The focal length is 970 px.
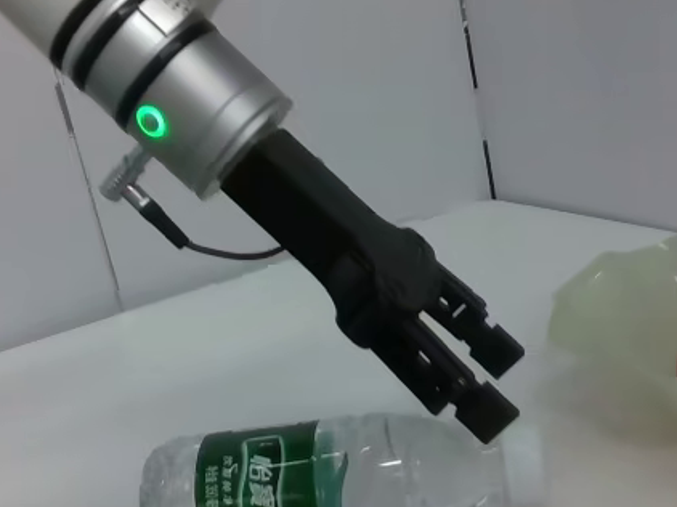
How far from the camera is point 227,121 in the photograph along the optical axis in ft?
1.292

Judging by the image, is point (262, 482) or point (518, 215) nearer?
point (262, 482)

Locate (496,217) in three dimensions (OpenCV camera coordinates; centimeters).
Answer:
(15.4, -3.5, 94.6)

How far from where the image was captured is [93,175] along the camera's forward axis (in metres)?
0.860

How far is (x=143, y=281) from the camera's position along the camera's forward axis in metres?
0.900

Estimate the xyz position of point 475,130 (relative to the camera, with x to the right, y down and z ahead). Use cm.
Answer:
(14.2, -12.7, 101.0)

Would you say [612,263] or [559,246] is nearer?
[612,263]

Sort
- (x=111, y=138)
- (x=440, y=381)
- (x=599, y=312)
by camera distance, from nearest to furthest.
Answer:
(x=440, y=381), (x=599, y=312), (x=111, y=138)

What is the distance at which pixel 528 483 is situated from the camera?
417 millimetres

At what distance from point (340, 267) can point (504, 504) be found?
12.5 cm

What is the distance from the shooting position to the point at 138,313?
0.873m

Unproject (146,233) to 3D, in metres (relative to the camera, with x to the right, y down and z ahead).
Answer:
(-0.176, -0.018, 0.891)

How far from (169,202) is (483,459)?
0.545 m

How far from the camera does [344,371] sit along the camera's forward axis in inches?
25.12

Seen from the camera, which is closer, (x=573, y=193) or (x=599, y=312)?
(x=599, y=312)

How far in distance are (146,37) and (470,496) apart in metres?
0.235

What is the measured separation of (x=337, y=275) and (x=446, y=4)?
634 mm

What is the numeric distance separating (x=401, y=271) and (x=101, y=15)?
0.158 meters

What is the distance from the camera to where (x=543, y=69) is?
885mm

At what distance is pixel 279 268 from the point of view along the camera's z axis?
3.047 feet

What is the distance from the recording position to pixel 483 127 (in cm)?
100.6

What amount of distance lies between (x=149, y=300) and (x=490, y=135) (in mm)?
381

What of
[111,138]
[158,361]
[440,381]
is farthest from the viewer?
[111,138]
